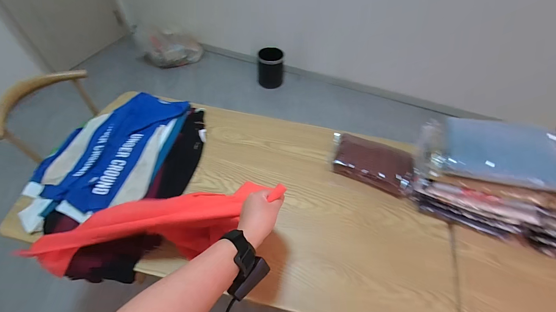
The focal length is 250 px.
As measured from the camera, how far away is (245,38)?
8.296 ft

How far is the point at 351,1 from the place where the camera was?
204.5 centimetres

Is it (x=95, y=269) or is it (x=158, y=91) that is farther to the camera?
(x=158, y=91)

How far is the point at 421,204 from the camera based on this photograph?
72.2 centimetres

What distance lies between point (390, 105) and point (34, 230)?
7.462 feet

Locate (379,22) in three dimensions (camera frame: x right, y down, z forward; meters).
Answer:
(0.829, -1.093, 2.064)

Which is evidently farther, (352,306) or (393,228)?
(393,228)

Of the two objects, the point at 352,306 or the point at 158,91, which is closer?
the point at 352,306

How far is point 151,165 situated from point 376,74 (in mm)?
1974

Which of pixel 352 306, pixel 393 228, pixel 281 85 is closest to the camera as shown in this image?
pixel 352 306

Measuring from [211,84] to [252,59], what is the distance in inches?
20.91

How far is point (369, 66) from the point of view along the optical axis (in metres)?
2.18

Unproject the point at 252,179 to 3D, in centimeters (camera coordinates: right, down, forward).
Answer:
(-8.1, 7.3, 78.5)

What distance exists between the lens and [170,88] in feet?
7.58

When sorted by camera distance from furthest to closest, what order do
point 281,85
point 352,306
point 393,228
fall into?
point 281,85
point 393,228
point 352,306

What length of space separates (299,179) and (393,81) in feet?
6.16

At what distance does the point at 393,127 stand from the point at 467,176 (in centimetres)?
165.9

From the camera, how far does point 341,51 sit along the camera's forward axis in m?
2.29

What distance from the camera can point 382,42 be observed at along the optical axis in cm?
213.7

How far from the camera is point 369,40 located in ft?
6.85

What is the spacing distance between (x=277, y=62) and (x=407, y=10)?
3.903ft

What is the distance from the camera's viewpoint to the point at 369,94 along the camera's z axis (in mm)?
2130

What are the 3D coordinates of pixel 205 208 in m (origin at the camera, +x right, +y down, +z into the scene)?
(-0.158, 0.115, 0.552)
